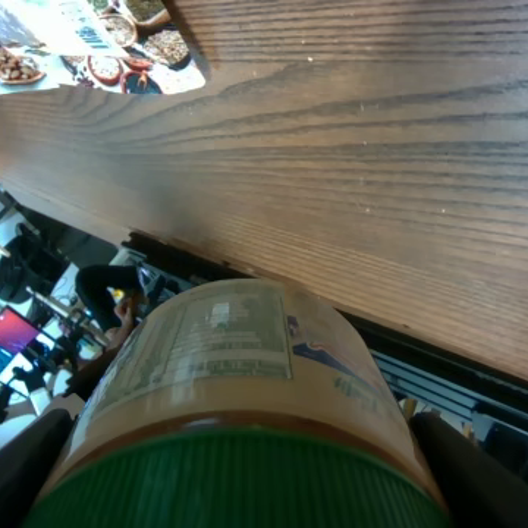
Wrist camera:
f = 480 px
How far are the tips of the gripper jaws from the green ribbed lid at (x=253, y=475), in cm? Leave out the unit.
3.7

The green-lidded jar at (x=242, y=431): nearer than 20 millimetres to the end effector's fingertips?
no

